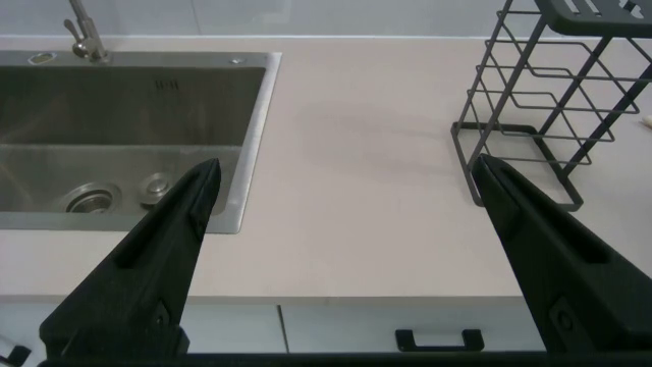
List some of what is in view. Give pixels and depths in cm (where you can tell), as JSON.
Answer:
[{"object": "drawer handle", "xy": [438, 339], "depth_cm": 40.2}, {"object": "rack", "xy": [601, 12]}, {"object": "sink", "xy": [257, 143], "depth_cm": 44.8}]

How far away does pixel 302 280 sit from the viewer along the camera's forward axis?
31.0 centimetres

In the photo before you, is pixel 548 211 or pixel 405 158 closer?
pixel 548 211

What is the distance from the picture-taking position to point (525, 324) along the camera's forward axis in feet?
1.240

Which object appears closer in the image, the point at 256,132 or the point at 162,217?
the point at 162,217

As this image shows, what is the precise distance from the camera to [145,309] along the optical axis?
0.072 metres

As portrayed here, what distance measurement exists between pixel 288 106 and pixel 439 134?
227 millimetres

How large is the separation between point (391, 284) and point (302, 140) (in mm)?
232

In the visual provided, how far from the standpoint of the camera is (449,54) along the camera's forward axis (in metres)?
0.659

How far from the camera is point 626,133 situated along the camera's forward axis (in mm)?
489

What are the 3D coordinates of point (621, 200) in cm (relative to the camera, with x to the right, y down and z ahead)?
(34.9, 1.4, 39.1)

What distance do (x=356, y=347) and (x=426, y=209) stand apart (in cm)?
19.7

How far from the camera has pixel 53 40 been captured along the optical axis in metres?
0.671

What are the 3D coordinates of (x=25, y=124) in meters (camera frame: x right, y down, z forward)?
(-0.591, -0.125, 0.656)

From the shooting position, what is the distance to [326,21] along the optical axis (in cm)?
69.1

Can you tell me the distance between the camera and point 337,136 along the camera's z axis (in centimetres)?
46.3

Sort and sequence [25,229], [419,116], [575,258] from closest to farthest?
1. [575,258]
2. [25,229]
3. [419,116]

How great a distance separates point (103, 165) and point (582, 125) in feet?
2.728
